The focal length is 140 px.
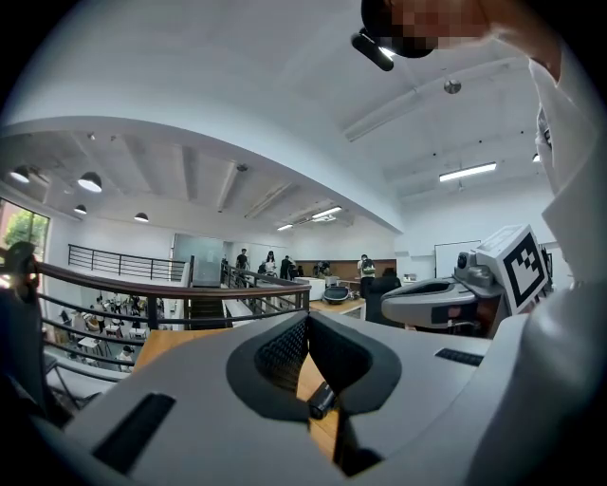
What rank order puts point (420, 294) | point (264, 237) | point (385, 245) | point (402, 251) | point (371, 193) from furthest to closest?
point (264, 237) → point (385, 245) → point (402, 251) → point (371, 193) → point (420, 294)

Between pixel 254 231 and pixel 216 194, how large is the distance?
2.214 m

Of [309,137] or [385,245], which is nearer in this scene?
[309,137]

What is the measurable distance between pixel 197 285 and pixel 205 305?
1226 millimetres

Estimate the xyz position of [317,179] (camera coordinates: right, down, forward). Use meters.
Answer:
(0.149, -0.701, 1.550)

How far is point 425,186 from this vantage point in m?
3.037

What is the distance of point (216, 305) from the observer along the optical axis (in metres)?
4.738

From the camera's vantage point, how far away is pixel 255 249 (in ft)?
19.059

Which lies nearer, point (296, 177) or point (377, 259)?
point (296, 177)

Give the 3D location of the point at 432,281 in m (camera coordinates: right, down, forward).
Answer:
(0.172, 0.053, 0.150)

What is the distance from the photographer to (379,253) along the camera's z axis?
4278mm

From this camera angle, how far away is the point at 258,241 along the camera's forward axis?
5.953m

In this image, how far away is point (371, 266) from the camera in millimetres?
3567

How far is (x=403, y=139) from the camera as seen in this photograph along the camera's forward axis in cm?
202.6

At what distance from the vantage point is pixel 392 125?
1.831m

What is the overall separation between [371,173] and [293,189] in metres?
2.265

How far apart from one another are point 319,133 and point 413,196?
11.049ft
